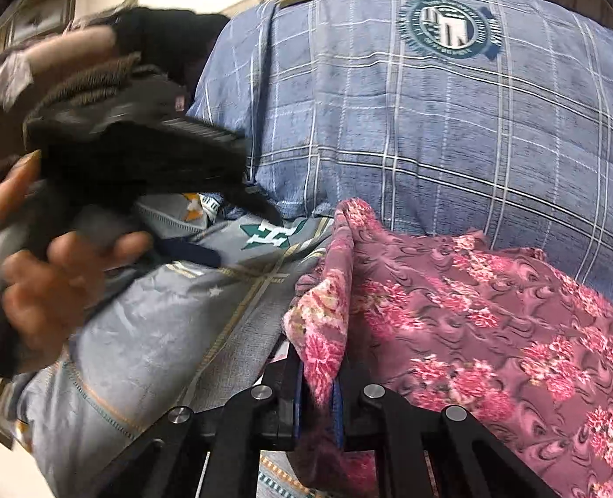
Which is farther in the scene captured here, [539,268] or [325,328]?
[539,268]

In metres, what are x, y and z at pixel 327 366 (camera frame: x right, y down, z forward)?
(0.008, 0.043, 0.092)

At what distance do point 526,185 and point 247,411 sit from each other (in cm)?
36.7

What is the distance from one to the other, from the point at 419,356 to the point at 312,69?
41.2 centimetres

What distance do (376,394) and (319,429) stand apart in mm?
32

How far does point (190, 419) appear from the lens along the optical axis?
0.204ft

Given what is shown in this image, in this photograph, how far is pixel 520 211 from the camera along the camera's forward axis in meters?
0.260

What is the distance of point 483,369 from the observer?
0.130 meters

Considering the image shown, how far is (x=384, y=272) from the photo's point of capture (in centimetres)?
22.9

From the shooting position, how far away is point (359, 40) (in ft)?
1.024

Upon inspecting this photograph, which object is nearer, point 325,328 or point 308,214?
point 325,328

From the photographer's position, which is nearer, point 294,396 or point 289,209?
point 294,396

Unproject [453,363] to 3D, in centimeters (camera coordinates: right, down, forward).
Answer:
(9.2, 7.0, 14.0)

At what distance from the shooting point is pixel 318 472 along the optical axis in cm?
9.0

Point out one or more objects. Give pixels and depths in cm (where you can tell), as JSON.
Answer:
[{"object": "grey cover", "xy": [150, 355], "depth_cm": 21.5}, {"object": "round teal crest", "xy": [448, 26]}, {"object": "pink floral garment", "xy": [505, 329], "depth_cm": 15.5}, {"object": "puffy blue plaid duvet", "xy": [440, 144], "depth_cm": 30.1}, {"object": "green star emblem", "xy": [271, 235], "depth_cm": 36.0}]

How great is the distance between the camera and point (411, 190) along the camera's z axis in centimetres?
32.9

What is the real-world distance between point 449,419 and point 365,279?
16.5cm

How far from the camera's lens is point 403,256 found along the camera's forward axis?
25.2cm
